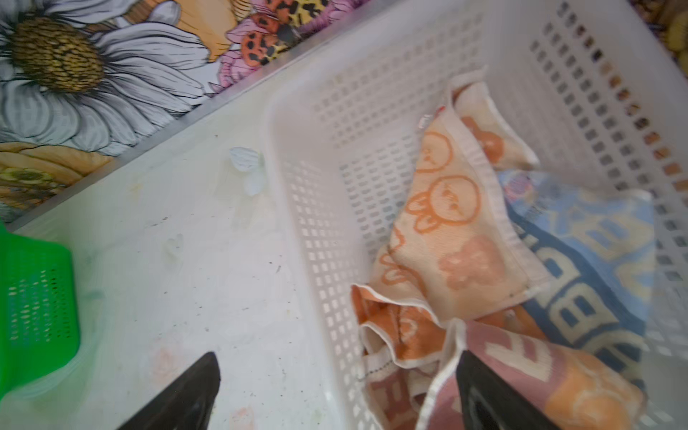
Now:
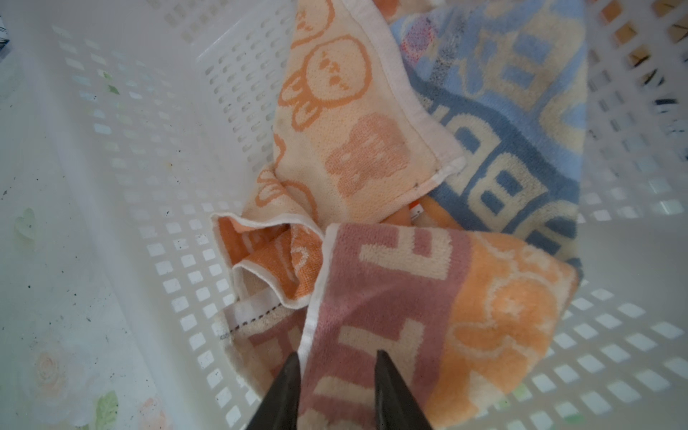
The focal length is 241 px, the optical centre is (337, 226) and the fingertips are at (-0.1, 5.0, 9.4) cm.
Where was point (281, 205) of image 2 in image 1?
[407, 290]
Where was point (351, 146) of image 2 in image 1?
[461, 255]
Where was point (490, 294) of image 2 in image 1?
[579, 400]
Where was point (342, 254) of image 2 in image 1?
[473, 347]
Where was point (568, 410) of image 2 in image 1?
out of view
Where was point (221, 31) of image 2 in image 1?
[360, 145]
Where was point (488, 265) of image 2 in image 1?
[579, 378]
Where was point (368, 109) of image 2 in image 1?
[477, 231]
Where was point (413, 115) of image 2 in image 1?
[509, 239]
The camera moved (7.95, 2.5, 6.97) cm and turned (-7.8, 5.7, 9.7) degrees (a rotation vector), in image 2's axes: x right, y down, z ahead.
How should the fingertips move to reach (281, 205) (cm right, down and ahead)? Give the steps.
Match in image 1: (407, 290)
Lens distortion: small
Corrected for the turn = (407, 290) rotated by (7.8, -5.7, -9.7) degrees = (387, 245)
Disparity in x = 387 - 281 = 106 px
Pixels from centre = 387 - 337 = 50 px
Depth = (focal length * move right - pixels from centre * move ahead) / disparity = (241 * 7.95 - 50 * 6.97) / 106 = (1915.95 - 348.5) / 106 = 1567.45 / 106 = 14.8 cm
Right of the camera = (x - centre x) * depth / focal length = (281 - 337) * 14.8 / 241 = -3.4 cm
Down from the camera = (y - centre y) * depth / focal length = (205 - 226) * 14.8 / 241 = -1.3 cm
Offset = (right, down, depth) - fingertips = (-3.4, -1.3, 14.8) - (-0.1, 5.0, 9.4) = (-3.3, -6.3, 5.4) cm
Between the fingers? no
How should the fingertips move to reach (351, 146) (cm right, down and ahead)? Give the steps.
Match in image 1: (461, 255)
Lens distortion: small
Corrected for the turn = (461, 255) rotated by (7.8, -5.7, -9.7) degrees = (432, 203)
Disparity in x = 432 - 351 = 81 px
Pixels from centre = 432 - 337 = 95 px
Depth = (focal length * move right - pixels from centre * move ahead) / disparity = (241 * 7.95 - 95 * 6.97) / 81 = (1915.95 - 662.15) / 81 = 1253.8 / 81 = 15.5 cm
Right of the camera ~ 0.9 cm
Down from the camera ~ -4.9 cm
Offset = (right, down, depth) - fingertips = (0.9, -4.9, 15.5) - (-0.1, 5.0, 9.4) = (1.0, -9.9, 6.1) cm
Between the fingers? no
